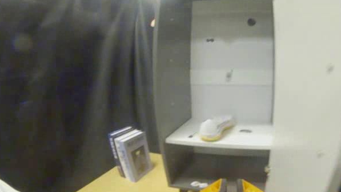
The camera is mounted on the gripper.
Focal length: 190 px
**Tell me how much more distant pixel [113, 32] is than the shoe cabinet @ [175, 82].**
Around 14 inches, I think.

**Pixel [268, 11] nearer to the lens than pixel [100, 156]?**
yes

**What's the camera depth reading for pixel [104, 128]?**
40 inches from the camera.

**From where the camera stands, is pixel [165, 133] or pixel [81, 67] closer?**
It's pixel [165, 133].

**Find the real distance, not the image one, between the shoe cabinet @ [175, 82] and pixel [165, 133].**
About 8 inches apart.

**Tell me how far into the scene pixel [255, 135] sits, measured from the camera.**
Close to 21 inches.

